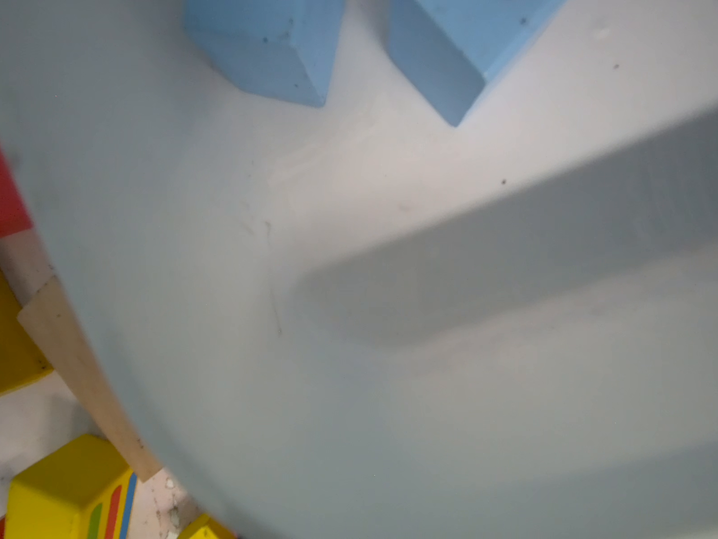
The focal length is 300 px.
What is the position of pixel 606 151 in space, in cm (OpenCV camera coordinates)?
(6.8, -3.0, 9.0)

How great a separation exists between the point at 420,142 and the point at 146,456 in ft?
0.46

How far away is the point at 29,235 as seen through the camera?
0.369 feet

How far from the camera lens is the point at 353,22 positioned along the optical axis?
0.09 meters

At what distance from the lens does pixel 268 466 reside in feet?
0.19

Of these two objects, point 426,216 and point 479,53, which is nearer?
point 479,53

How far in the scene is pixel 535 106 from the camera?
3.51 inches

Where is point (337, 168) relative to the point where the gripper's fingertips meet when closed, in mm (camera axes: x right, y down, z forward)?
(-2, -85, 4)

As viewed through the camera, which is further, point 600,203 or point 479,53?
point 600,203

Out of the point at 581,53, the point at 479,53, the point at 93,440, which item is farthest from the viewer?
the point at 93,440

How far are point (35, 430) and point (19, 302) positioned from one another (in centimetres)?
5.3

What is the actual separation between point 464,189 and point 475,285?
0.092 feet

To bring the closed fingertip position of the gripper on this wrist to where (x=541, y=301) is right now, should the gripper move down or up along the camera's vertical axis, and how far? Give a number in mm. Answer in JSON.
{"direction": "up", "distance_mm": 47}

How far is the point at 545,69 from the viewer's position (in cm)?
8.8

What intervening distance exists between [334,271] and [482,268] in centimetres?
4.7

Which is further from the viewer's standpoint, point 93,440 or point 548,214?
point 93,440

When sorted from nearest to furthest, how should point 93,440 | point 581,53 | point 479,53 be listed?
point 479,53 < point 581,53 < point 93,440

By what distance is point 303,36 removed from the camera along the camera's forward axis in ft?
0.23

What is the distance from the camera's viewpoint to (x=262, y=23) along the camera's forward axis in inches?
2.68

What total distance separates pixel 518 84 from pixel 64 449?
0.20 m

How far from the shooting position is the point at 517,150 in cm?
9.1

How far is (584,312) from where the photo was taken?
9.6 cm

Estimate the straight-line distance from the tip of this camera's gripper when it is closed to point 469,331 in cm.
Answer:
5.5

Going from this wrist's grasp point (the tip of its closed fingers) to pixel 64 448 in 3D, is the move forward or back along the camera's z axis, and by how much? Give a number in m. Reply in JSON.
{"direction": "forward", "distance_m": 0.020}

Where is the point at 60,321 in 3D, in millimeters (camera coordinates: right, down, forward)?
(-108, 18, 102)

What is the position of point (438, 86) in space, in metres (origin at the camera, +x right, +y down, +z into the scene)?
(0.020, -0.043, 0.080)

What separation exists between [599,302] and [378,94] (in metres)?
0.09
